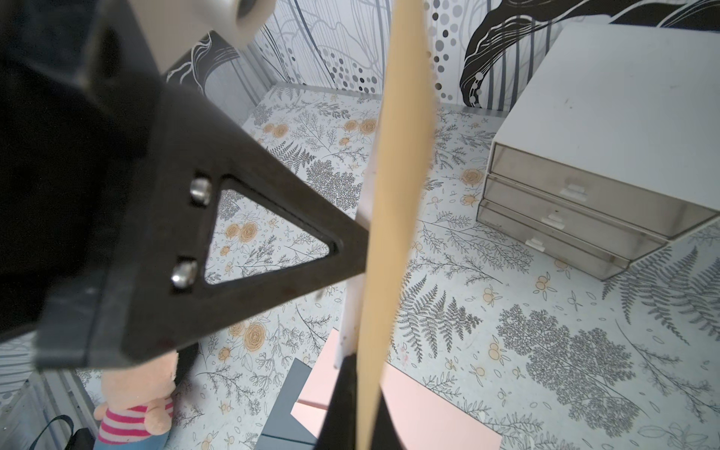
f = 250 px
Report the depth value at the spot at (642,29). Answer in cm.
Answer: approximately 23.8 centimeters
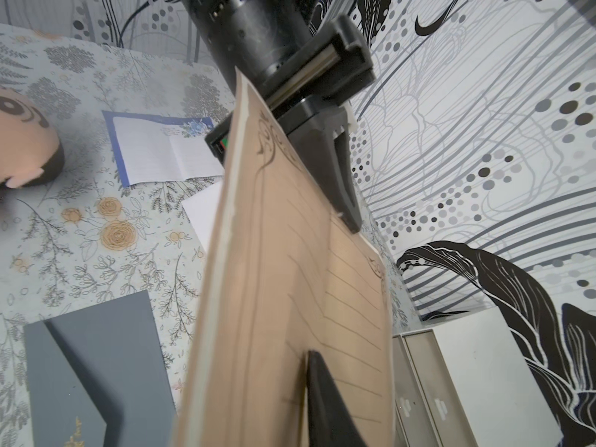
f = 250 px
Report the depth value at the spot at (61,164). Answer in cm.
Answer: approximately 29.2 centimeters
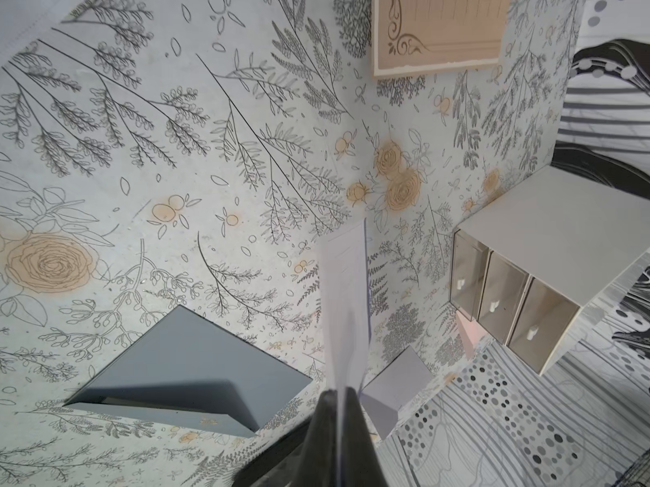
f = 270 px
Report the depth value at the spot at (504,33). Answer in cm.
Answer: approximately 23.2 centimeters
